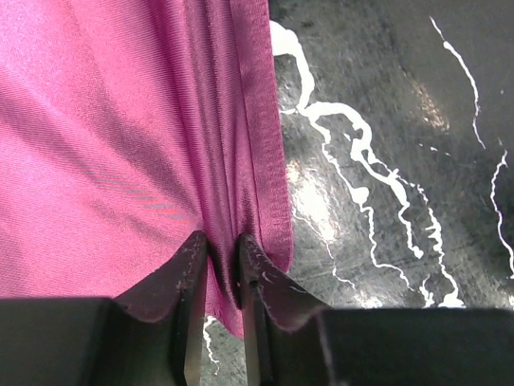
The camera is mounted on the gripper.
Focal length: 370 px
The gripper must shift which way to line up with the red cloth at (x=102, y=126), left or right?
Left

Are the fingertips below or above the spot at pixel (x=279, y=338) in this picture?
Above

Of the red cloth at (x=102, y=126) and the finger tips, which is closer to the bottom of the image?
The finger tips

